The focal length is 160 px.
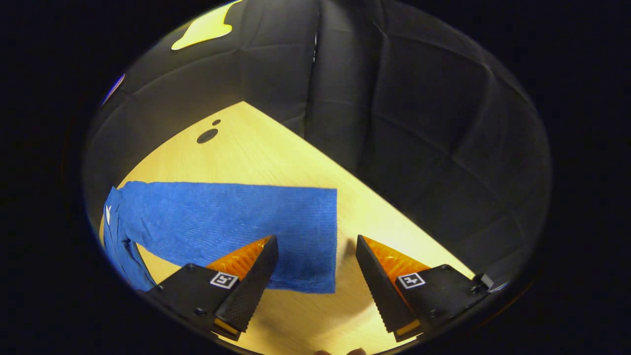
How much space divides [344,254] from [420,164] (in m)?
0.449

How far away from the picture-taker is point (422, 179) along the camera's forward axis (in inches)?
17.77

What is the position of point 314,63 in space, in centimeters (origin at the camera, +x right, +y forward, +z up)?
(-0.7, 42.6, 48.8)

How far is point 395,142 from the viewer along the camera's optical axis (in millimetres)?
466

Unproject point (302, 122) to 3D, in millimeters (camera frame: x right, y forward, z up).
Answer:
(-62, 663, 303)

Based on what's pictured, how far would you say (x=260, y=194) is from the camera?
178mm

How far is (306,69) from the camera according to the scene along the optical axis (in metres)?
0.447

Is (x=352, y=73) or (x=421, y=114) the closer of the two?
(x=421, y=114)

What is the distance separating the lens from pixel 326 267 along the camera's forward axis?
124 mm

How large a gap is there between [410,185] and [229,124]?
23.56 inches

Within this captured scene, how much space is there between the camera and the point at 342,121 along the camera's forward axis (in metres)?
0.562

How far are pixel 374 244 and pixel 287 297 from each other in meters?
0.097

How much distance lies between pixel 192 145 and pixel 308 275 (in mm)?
353

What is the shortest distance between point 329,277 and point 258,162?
0.188 m

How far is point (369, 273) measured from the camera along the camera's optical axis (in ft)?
0.306

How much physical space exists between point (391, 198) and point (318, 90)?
1.871 ft

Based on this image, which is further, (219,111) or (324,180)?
(219,111)

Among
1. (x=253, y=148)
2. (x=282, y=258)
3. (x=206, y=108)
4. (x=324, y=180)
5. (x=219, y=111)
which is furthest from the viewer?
(x=219, y=111)

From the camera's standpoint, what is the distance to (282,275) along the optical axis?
119mm

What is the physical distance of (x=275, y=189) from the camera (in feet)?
0.595

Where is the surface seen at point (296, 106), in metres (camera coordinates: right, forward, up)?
(-0.082, 0.572, 0.346)

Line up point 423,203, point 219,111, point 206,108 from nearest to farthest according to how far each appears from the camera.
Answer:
point 206,108 < point 219,111 < point 423,203

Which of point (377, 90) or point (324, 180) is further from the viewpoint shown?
point (377, 90)
